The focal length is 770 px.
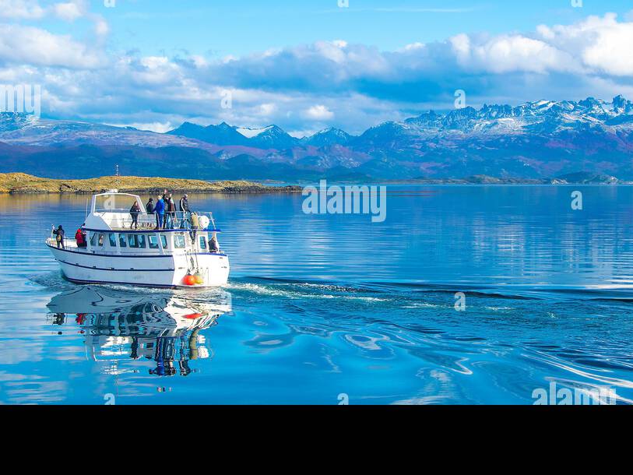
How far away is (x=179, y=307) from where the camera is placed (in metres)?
39.9

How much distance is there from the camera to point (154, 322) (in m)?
36.0

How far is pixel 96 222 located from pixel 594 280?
31.4 m

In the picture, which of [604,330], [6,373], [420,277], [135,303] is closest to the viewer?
[6,373]

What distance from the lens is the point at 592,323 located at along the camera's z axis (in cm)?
3373

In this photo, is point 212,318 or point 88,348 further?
point 212,318

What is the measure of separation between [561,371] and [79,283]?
32969 millimetres

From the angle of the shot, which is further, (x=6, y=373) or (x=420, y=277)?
(x=420, y=277)

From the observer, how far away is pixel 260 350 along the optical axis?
29.8m

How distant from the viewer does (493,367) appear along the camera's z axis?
2653 centimetres

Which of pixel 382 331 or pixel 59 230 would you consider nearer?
pixel 382 331

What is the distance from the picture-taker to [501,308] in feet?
123

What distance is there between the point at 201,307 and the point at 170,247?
7879 millimetres

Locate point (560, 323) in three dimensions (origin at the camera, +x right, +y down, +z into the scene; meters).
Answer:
(10.90, 3.85, 33.94)

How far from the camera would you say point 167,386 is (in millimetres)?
24641

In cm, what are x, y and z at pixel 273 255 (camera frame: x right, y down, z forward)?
(-351, 151, 6323)

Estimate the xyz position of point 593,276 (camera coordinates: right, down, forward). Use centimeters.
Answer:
(1814, 252, 4956)

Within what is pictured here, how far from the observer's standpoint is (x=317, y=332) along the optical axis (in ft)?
108

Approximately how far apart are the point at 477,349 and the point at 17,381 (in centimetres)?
1636

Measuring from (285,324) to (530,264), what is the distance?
28287 millimetres

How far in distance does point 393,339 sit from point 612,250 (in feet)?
138

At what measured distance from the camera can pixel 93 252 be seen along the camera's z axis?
48695 mm
